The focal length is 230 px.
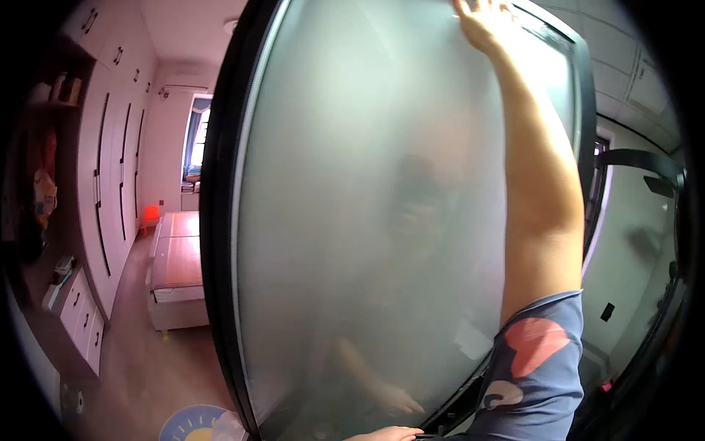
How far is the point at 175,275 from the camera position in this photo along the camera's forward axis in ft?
4.572

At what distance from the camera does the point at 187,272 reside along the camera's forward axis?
1464 millimetres

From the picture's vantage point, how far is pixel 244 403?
0.603m

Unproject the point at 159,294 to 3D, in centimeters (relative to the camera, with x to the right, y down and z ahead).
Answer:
(-146.0, 53.0, 123.4)

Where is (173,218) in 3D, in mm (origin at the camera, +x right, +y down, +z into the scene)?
(-2275, -99, 2306)

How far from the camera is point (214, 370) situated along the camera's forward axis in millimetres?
1070

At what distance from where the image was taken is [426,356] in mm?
516

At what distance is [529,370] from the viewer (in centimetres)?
9.9

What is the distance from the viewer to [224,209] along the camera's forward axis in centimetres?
37.6

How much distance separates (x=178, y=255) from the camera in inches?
63.63

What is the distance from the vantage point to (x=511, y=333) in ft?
0.427
